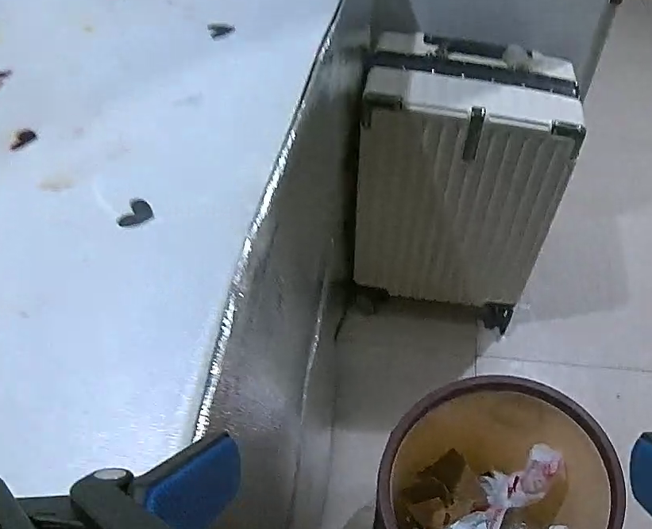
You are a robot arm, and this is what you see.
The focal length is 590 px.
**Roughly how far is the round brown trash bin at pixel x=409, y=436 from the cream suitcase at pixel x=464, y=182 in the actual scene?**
approx. 48.3 cm

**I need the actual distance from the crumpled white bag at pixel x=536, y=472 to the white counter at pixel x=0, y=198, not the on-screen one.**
approx. 60.1 cm

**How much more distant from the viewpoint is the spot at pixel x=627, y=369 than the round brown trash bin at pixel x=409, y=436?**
approx. 55.9 cm

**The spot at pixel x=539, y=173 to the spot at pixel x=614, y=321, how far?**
approx. 53.5 cm

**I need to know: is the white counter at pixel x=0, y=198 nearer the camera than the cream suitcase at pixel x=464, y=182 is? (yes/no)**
yes

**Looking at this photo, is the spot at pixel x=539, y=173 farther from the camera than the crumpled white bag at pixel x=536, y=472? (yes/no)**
yes

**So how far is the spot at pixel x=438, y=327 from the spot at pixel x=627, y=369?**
approx. 42.6 cm

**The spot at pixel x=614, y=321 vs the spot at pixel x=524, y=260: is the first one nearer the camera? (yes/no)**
no

